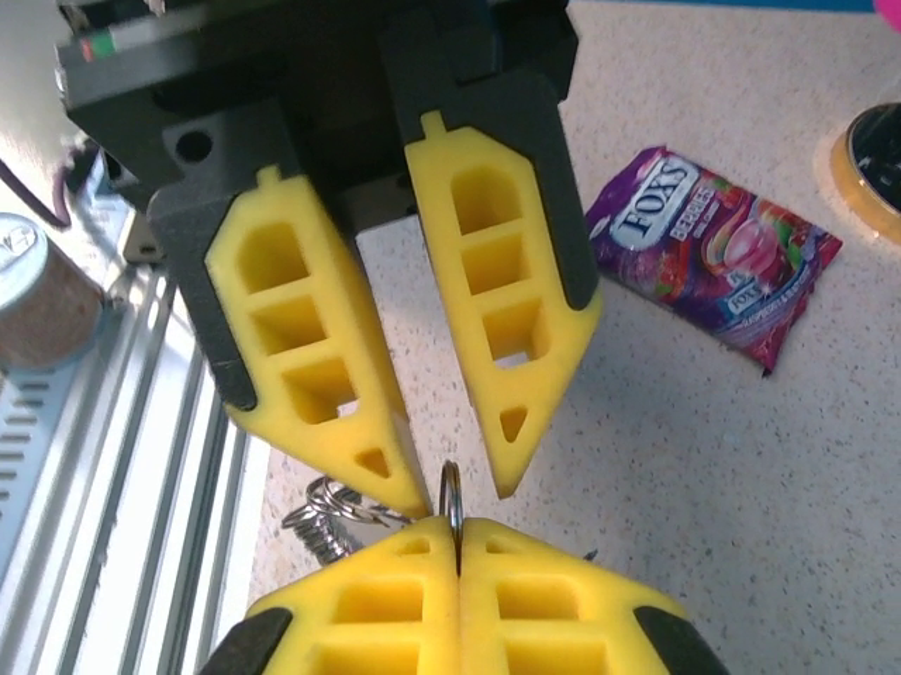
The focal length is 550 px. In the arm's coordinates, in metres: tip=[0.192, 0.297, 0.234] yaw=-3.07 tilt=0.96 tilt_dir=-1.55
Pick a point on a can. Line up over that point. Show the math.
Can: at (51, 305)
Spot straight below the gripper: (427, 609)
Offset right in the picture ≈ -0.216 m
Offset up in the picture ≈ 0.150 m
Picture right, in the arm's axes = (cos(yaw), sin(yaw)) = (cos(-3.07), sin(-3.07)) = (-0.997, -0.072)
Picture up, in the arm's axes = (-sin(yaw), cos(yaw)) = (0.072, -0.997)
Move = offset right · picture right + offset up · picture up = -0.216 · (-0.997, -0.072) + 0.150 · (0.072, -0.997) = (0.226, -0.134) m
New position = tip + move = (0.192, 0.297) + (0.226, -0.134) = (0.418, 0.163) m
Length of the move = √(0.226² + (-0.134)²) = 0.263 m
Lined up to begin with (within 0.02 m)? 0.263 ≥ 0.02, so no
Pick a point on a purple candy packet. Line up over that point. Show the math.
Purple candy packet: at (708, 249)
Spot straight below the gripper: (427, 609)
Offset right in the picture ≈ 0.184 m
Offset up in the picture ≈ 0.217 m
Picture right, in the arm's axes = (cos(yaw), sin(yaw)) = (cos(-3.07), sin(-3.07)) = (-0.997, -0.072)
Picture up, in the arm's axes = (-sin(yaw), cos(yaw)) = (0.072, -0.997)
Move = offset right · picture right + offset up · picture up = 0.184 · (-0.997, -0.072) + 0.217 · (0.072, -0.997) = (-0.168, -0.230) m
New position = tip + move = (0.192, 0.297) + (-0.168, -0.230) = (0.024, 0.067) m
Length of the move = √((-0.168)² + (-0.230)²) = 0.285 m
Lined up to begin with (within 0.02 m)? 0.285 ≥ 0.02, so no
